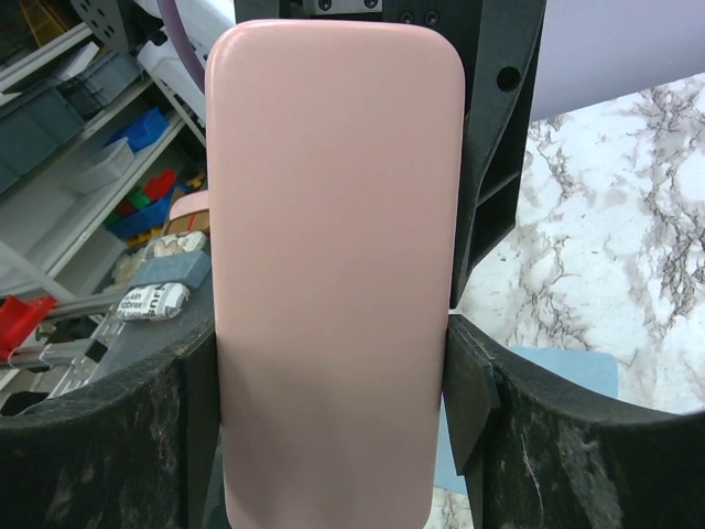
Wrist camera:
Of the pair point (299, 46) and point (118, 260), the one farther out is point (118, 260).
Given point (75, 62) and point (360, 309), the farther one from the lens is point (75, 62).
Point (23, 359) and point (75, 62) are 69.1 inches apart.
